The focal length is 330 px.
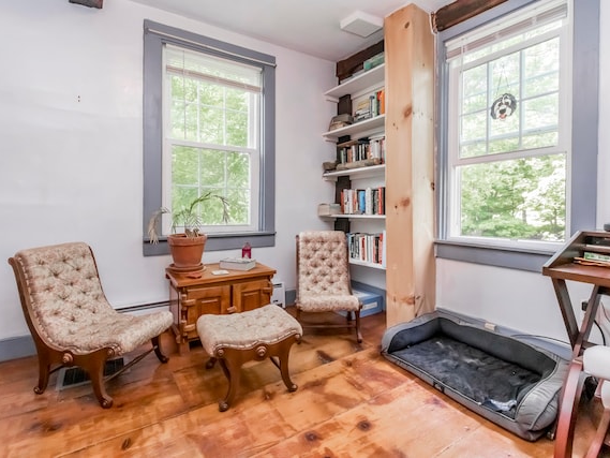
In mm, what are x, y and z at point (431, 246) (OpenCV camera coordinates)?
(1071, 145, 2803)

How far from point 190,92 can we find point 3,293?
6.82 ft

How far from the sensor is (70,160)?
2.43m

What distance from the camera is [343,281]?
303 centimetres

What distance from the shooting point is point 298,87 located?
3466 millimetres

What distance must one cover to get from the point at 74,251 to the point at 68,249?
0.13ft

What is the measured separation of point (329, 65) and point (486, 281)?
2738 mm

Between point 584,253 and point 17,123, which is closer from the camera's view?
point 584,253

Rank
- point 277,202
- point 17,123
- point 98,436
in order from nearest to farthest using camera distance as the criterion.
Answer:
1. point 98,436
2. point 17,123
3. point 277,202

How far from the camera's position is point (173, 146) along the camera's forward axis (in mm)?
2879

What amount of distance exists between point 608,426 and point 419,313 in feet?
4.51

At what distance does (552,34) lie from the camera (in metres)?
2.14

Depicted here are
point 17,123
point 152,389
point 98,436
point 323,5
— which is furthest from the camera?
point 323,5

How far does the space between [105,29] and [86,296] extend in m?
2.00

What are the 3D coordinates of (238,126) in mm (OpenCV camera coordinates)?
(-648, -1003, 3217)

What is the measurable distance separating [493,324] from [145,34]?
3.52 metres

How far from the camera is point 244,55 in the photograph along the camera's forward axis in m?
3.11

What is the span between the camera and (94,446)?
1.46 meters

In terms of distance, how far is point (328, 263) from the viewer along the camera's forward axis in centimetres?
307

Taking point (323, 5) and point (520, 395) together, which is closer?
point (520, 395)

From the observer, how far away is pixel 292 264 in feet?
11.4

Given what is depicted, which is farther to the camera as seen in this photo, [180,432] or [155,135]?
[155,135]

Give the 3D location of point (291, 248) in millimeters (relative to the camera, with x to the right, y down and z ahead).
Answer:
(-147, 202, 3470)
